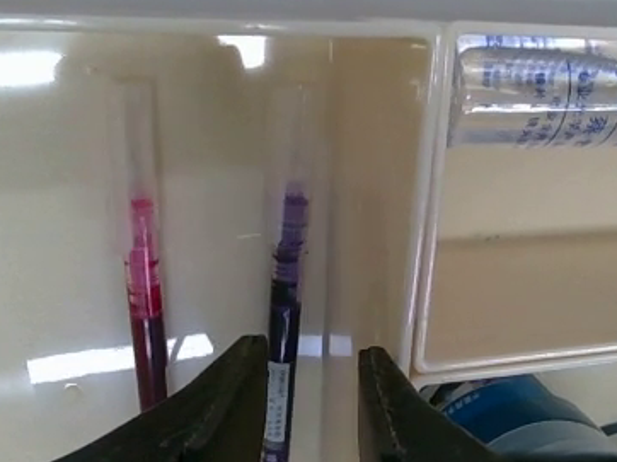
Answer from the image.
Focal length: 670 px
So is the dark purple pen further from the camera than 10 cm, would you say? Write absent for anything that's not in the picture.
Yes.
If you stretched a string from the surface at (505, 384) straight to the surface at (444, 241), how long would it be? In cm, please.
Straight line: 4.9 cm.
